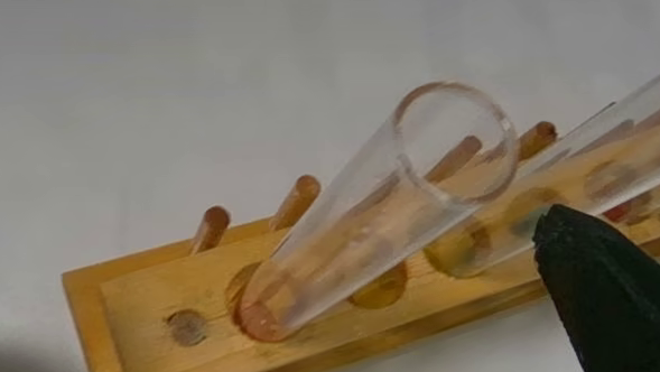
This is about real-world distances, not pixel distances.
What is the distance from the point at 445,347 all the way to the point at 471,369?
13mm

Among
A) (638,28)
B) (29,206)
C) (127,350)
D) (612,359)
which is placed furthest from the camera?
(638,28)

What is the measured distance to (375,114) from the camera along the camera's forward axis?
33.8 centimetres

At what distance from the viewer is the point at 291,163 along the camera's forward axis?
1.029 feet

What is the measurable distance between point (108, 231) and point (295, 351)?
0.396 feet

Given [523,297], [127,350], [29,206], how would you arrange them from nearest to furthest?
[127,350], [29,206], [523,297]

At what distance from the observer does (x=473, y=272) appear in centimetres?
21.2

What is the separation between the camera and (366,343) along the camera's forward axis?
26.9 centimetres

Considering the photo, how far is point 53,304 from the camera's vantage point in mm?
256

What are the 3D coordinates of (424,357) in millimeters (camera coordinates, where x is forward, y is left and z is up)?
(294, -36, -69)

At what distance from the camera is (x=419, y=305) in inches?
8.07

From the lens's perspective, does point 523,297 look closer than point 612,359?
No

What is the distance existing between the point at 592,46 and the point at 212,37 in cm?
19.3

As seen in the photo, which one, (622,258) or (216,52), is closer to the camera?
(622,258)

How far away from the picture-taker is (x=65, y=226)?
0.270m

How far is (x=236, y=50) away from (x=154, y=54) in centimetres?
3.8

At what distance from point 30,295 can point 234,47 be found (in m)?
0.145

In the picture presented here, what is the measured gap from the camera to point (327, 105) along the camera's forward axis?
0.332 meters

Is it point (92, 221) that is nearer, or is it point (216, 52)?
point (92, 221)

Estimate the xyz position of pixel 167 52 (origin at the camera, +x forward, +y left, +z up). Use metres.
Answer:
(0.319, 0.072, 0.059)

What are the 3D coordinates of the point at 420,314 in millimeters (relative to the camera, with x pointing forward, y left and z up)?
(204, -24, -36)

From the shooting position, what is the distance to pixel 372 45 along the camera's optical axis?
35.5cm

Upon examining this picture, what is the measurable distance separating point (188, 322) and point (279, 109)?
0.160 metres
